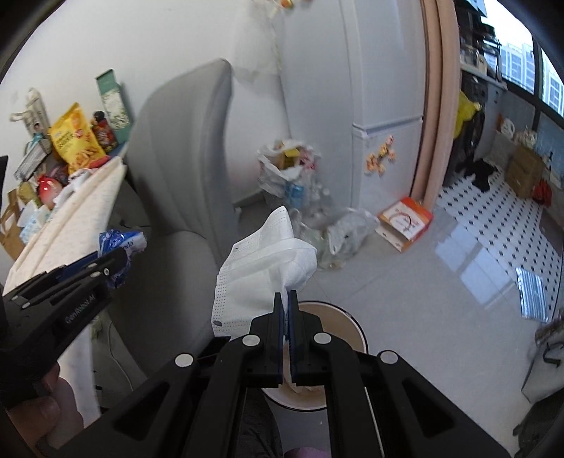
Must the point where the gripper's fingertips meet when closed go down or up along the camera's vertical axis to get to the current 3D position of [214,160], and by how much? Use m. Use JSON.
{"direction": "up", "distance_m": 0.158}

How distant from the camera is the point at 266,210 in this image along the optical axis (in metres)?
1.310

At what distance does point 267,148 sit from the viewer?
105.3cm

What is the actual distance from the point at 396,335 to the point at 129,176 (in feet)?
3.761

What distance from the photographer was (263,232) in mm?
172

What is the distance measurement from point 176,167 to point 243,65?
66.3 cm

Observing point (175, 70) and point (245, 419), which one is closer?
point (245, 419)

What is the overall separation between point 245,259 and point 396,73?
837 mm

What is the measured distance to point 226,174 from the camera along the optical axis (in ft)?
1.132

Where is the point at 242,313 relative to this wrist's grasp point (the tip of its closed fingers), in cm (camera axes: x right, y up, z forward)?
(-2.9, -1.4, 1.6)

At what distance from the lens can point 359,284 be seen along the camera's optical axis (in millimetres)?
904

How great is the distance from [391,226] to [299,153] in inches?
22.56

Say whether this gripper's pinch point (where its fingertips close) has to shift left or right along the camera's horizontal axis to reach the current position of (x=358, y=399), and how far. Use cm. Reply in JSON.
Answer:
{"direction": "right", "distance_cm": 2.1}

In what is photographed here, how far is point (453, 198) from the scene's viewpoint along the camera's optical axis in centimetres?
113.8

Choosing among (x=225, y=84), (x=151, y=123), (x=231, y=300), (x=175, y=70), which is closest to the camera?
(x=231, y=300)

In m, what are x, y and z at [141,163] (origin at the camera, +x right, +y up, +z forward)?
(-0.420, 0.233, 0.517)

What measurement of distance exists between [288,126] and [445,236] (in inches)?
42.37

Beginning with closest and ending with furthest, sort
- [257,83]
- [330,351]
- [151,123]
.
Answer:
[330,351] < [151,123] < [257,83]

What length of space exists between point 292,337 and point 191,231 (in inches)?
25.23

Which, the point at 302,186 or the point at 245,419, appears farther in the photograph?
the point at 302,186

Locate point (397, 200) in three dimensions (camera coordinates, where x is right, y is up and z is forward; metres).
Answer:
(0.626, 0.220, 1.037)

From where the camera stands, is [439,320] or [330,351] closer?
[330,351]

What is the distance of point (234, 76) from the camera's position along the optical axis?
78.6 centimetres

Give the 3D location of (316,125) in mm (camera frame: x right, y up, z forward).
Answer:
(151, 512, 853)

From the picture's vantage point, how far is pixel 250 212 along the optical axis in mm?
1315

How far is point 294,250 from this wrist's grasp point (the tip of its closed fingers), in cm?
3.3

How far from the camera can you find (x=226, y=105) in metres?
0.292
